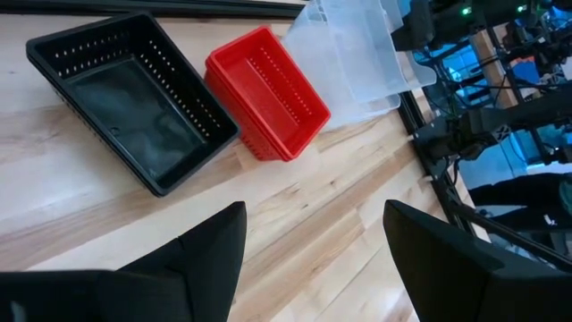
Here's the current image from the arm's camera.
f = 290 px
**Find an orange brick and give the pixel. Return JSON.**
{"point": null}

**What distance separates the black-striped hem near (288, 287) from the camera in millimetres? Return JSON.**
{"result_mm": null}

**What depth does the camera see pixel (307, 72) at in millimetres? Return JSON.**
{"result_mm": 461}

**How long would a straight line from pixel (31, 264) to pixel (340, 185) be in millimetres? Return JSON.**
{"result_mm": 403}

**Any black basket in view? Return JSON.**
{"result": true}

